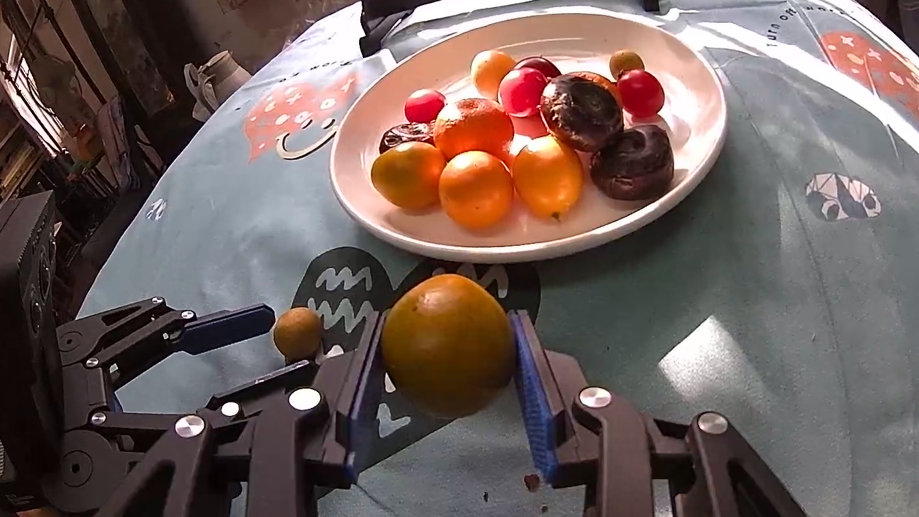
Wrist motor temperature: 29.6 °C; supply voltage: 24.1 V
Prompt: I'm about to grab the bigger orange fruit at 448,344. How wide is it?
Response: 0.037 metres

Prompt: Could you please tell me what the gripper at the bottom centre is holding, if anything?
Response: A round, orange-brown fruit

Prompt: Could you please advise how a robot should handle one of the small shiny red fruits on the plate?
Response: Grip it gently to avoid squashing

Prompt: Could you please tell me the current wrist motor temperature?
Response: 29.6 °C

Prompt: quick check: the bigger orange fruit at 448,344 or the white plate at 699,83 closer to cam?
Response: the bigger orange fruit

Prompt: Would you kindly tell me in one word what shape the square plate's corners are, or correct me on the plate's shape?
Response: Oval

